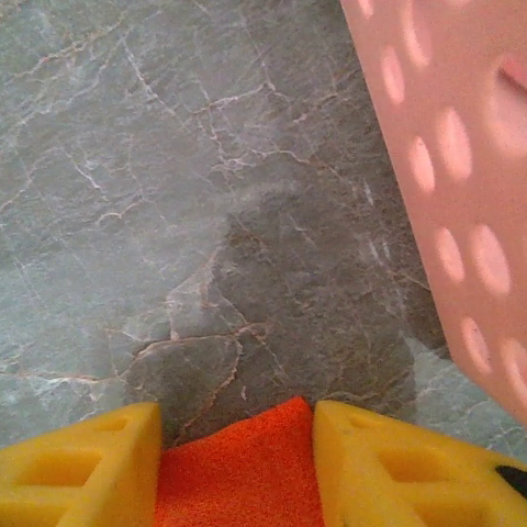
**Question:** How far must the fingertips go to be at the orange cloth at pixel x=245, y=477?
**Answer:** about 13 millimetres

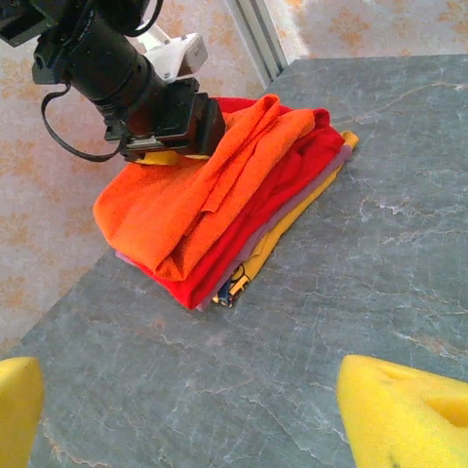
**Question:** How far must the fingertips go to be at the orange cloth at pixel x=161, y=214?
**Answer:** about 244 millimetres

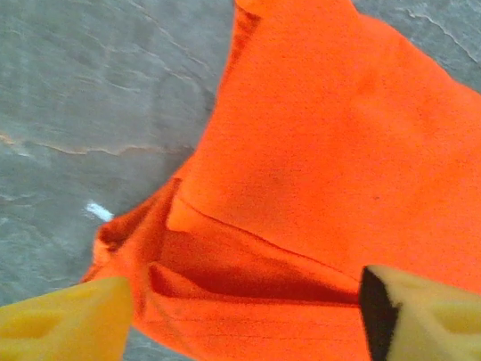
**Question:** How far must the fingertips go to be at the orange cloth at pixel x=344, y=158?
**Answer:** about 83 millimetres

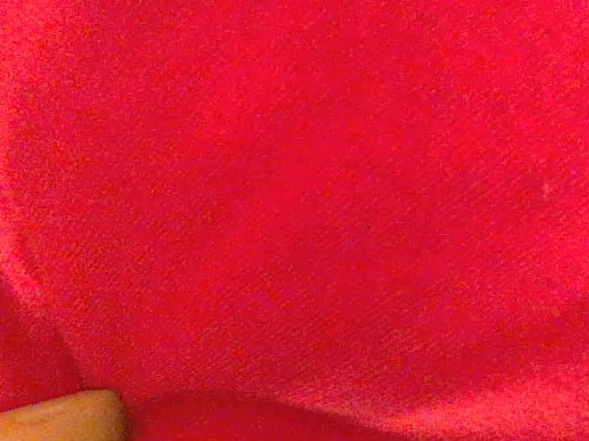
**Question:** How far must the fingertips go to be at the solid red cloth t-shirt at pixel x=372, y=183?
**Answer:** about 42 millimetres

